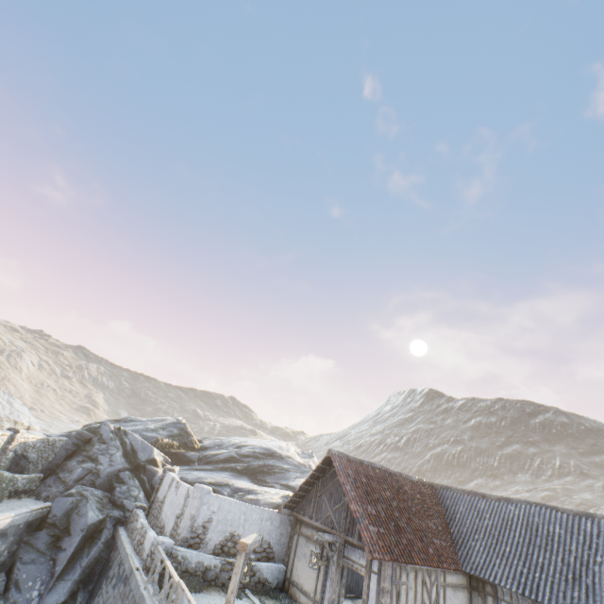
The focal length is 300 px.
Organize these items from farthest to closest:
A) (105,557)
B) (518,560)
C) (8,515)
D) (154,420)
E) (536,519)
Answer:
(154,420) > (105,557) > (8,515) > (536,519) > (518,560)

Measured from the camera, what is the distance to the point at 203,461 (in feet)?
89.8

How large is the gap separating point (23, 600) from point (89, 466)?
5.99 m

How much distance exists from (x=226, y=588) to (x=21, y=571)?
33.5 ft

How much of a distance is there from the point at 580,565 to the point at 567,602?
1459mm

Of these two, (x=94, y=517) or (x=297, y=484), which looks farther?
(x=297, y=484)

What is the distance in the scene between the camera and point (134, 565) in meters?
12.4

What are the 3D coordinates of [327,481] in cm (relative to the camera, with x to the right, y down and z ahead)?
(120, 829, 1393)

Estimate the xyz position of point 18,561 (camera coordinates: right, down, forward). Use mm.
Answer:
(-13499, 12331, 14375)

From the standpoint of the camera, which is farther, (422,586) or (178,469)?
(178,469)

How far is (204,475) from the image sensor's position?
23766 millimetres

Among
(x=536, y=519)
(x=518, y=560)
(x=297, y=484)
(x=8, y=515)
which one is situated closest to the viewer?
(x=518, y=560)

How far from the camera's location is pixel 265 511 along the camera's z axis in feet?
48.5

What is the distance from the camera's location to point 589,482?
67.2 m

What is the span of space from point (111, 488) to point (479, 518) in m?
20.3

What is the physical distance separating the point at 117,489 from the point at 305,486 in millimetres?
12186

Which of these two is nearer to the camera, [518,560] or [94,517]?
[518,560]

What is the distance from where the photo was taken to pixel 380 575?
10453mm

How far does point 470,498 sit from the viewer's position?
15.2 metres

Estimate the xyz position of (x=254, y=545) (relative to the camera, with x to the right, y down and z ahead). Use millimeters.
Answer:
(-1270, 6500, 8047)

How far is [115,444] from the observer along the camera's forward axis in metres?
20.8

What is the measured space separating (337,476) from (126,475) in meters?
14.4

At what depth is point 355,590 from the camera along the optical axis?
51.2ft
